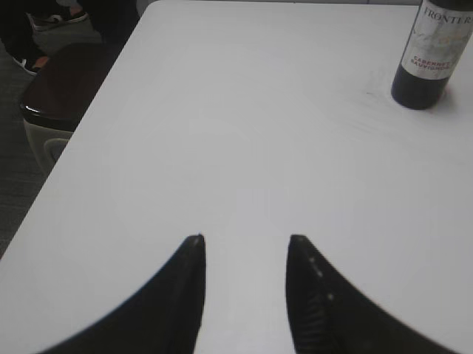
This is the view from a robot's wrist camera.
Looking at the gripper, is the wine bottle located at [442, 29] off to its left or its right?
Easy: right.
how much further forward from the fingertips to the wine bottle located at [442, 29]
It's 29.5 centimeters.
